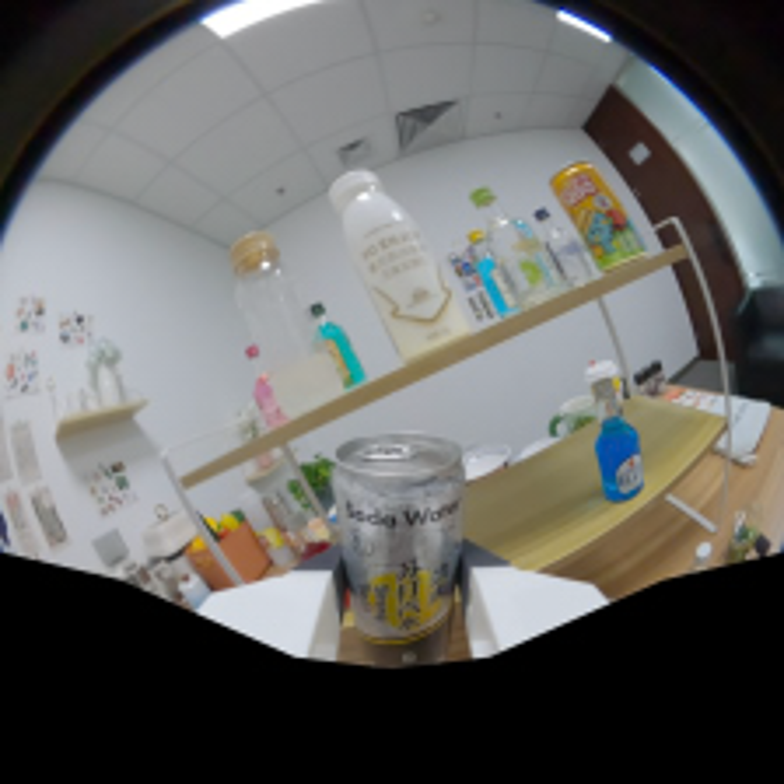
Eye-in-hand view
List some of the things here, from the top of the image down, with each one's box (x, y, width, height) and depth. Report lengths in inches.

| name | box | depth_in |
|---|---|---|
| orange beverage can | [550, 161, 94, 109] | 6.3 |
| white plastic bottle | [329, 172, 143, 188] | 7.0 |
| glass bottle with cork | [231, 231, 112, 189] | 7.7 |
| teal liquid bottle | [312, 304, 56, 84] | 11.8 |
| blue liquid bottle | [584, 360, 60, 144] | 7.0 |
| green plant | [287, 455, 45, 56] | 55.0 |
| orange box | [186, 522, 87, 70] | 24.5 |

